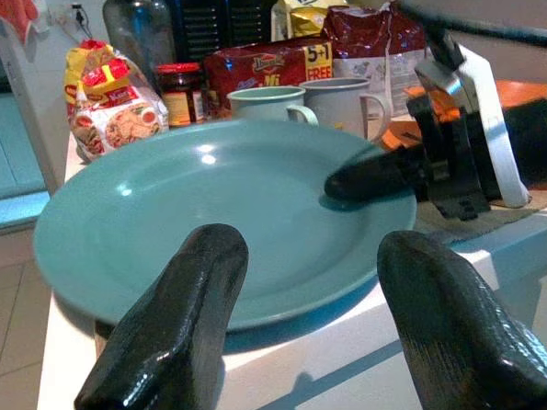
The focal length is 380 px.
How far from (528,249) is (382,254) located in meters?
0.205

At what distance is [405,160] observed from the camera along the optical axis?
0.224m

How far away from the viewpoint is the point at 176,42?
576 millimetres

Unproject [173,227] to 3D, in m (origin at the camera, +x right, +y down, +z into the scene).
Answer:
(-0.067, 0.015, 0.254)

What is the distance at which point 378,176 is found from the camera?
9.21 inches

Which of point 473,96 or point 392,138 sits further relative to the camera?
point 392,138

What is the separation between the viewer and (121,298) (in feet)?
0.586

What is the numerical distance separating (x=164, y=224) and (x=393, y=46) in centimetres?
46.7

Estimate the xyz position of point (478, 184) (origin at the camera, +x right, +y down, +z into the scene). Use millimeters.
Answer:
(106, -11, 191)

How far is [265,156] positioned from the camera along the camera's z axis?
1.100 feet

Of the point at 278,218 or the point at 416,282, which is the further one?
the point at 278,218

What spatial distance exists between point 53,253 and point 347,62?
0.471 meters

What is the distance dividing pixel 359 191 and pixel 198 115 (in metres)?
0.352

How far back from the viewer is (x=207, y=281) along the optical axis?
73 millimetres

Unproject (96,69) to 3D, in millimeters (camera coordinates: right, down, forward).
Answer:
(-199, -152, 424)

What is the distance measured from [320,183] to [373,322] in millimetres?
121

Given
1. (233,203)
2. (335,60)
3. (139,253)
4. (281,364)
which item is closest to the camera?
(281,364)

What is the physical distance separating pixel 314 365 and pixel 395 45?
20.30 inches

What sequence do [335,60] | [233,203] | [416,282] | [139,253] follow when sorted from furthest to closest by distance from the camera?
[335,60] → [233,203] → [139,253] → [416,282]

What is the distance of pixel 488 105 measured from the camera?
19.5 centimetres

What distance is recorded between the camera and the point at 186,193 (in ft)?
0.966

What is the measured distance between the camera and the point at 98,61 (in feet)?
1.403

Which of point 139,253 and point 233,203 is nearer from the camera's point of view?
point 139,253
